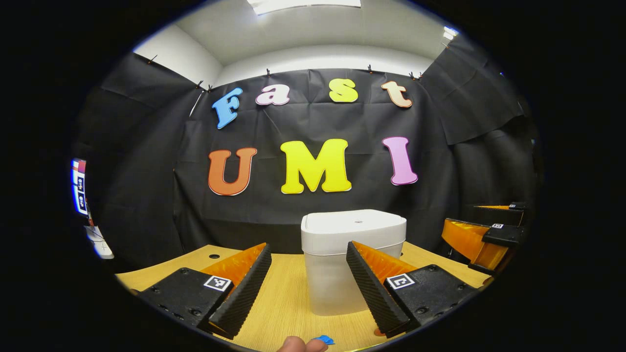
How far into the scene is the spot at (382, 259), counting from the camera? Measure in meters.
0.102
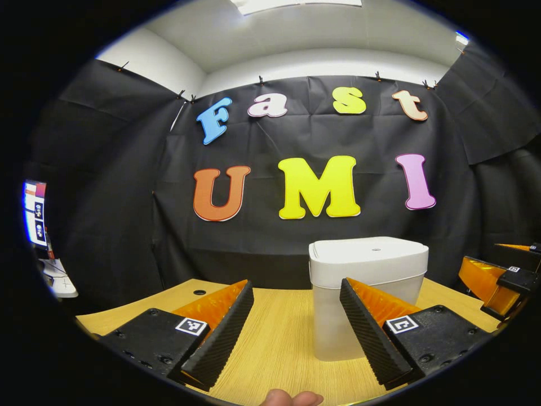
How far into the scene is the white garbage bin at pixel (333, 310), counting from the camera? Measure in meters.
0.190
